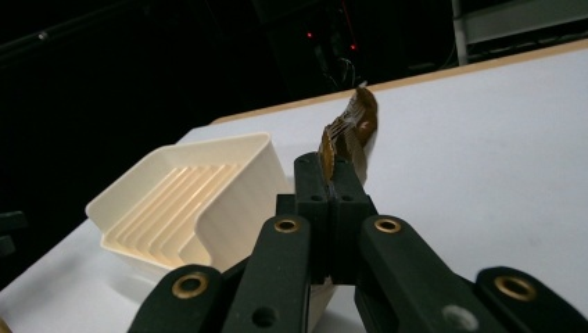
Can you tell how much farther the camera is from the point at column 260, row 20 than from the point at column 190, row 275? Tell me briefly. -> The point at column 260, row 20 is 1.362 m farther back.
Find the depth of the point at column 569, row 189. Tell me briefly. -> 0.218 m or so.
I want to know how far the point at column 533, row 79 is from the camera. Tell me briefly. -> The point at column 533, row 79 sits about 0.337 m away.
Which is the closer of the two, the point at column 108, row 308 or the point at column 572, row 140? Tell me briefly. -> The point at column 572, row 140 is in front.
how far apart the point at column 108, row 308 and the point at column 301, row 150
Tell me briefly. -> Roughly 0.303 m in a straight line.
